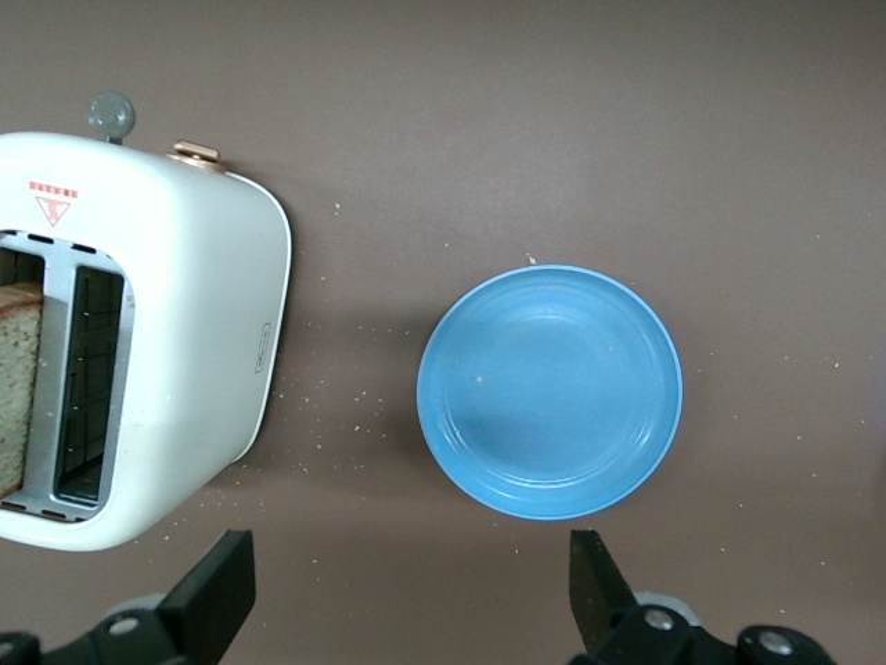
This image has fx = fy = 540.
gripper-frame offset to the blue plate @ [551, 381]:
9.2 cm to the right, 0.6 cm up, 26.0 cm forward
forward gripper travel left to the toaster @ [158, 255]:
11.0 cm
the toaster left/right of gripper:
left
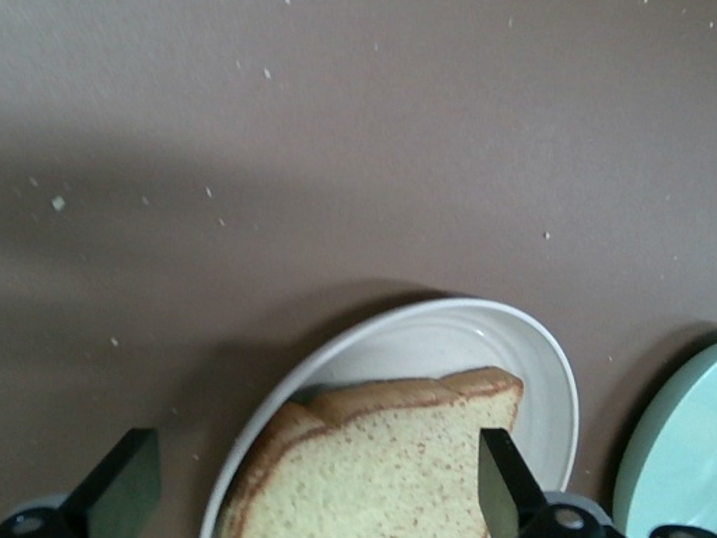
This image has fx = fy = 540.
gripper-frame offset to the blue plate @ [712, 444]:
29.1 cm to the right, 12.5 cm down, 24.9 cm forward
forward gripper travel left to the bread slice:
5.5 cm
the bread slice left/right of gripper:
right
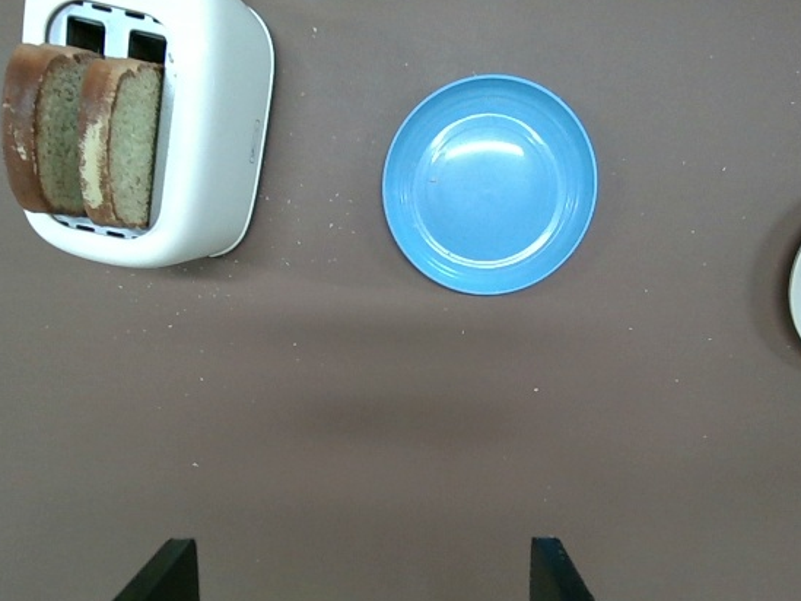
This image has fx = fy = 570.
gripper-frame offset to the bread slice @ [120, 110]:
15.6 cm to the left, 18.1 cm up, 18.4 cm forward
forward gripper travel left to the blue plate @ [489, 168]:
38.9 cm
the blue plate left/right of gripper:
right
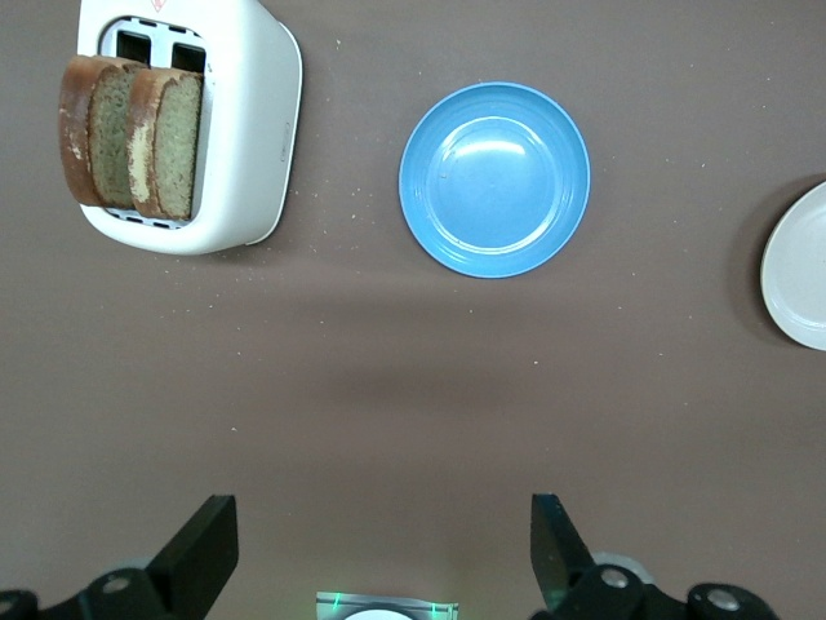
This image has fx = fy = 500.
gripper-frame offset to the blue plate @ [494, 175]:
9.3 cm to the right, 18.0 cm up, 38.8 cm forward
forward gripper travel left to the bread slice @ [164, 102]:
18.0 cm
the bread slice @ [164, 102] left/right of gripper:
left
